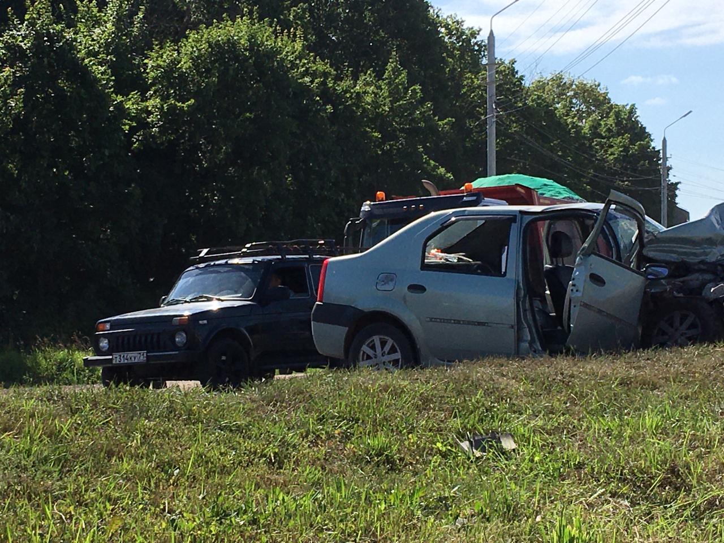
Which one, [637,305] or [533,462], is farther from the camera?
[637,305]

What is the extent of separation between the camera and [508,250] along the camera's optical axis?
970 cm

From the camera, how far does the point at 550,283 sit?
34.5 ft

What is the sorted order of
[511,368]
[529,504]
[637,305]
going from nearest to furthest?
[529,504], [511,368], [637,305]

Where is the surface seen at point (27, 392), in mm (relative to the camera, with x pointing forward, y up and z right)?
(8148, -986, -2728)

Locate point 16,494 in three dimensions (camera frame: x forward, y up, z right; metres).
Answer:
(5.30, -1.19, -1.84)

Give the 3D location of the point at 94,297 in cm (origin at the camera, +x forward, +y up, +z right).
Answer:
(2142, -56, -575)

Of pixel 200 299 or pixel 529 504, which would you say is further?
pixel 200 299

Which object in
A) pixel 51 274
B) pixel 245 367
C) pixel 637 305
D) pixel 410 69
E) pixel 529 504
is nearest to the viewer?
pixel 529 504

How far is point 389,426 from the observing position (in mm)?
6945

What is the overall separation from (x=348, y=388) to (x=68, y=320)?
14.5m

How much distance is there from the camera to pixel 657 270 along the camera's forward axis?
33.6 ft

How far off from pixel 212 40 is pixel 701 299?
17036 mm

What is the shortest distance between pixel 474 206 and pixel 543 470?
24.6 ft

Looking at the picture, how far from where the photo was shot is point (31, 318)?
2064cm

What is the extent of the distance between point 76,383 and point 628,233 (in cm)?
860

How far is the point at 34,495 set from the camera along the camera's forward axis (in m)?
5.31

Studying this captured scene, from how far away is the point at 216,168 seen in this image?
80.8ft

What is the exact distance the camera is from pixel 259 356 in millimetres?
12211

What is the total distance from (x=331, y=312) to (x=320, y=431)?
3276 mm

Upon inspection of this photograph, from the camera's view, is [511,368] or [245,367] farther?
[245,367]

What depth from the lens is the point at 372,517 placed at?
504 cm

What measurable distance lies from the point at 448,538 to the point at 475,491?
77 cm
